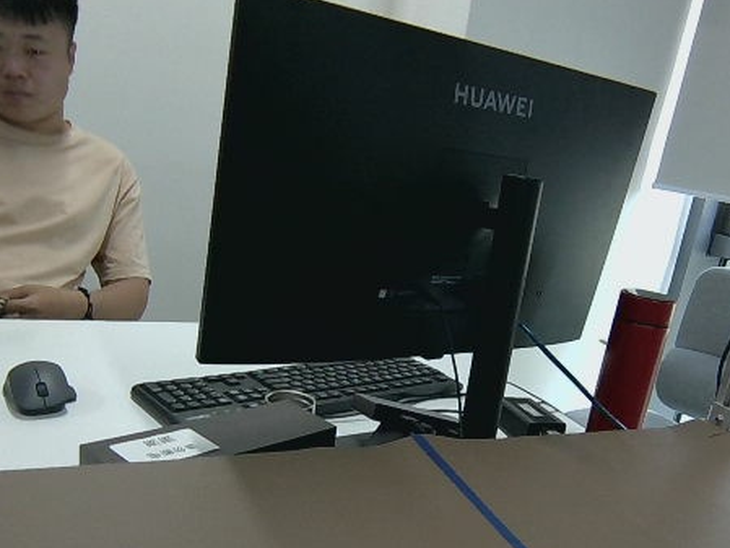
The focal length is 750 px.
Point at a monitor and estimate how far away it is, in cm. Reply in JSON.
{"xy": [420, 204], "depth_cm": 72.7}
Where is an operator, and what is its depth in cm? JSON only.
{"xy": [15, 174], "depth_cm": 140.3}
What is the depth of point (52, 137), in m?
1.448
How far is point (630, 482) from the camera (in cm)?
65.9
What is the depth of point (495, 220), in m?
0.723
